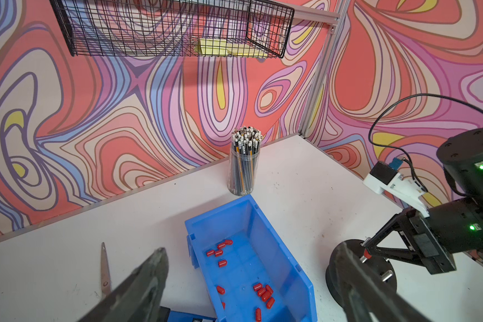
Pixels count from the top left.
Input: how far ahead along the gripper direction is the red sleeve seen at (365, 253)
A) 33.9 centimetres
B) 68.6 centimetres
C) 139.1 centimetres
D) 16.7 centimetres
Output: D
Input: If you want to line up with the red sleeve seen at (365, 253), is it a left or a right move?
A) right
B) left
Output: A
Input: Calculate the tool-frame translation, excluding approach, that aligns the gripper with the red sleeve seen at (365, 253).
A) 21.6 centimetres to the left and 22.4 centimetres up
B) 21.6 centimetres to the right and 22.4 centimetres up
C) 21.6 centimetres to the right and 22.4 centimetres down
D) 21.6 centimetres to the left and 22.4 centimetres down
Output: C
